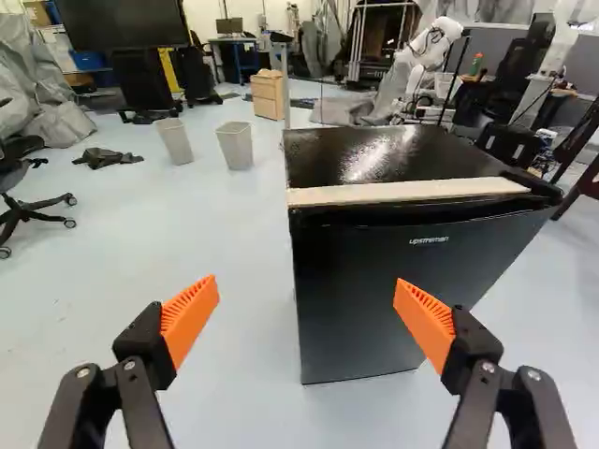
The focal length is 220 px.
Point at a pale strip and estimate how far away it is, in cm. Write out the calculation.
Pixel: (435, 189)
Opposite edges: (286, 198), (519, 185)
Size in pixels = √((519 − 286)² + (198 − 185)²) = 233 px
Actual size ≈ 42.5 cm
Distance = focal length × actual size ÷ size in pixels = 220 × 42.5 ÷ 233 = 40.1 cm
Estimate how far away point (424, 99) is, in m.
2.260
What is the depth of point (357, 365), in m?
0.775
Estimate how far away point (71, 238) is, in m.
1.510
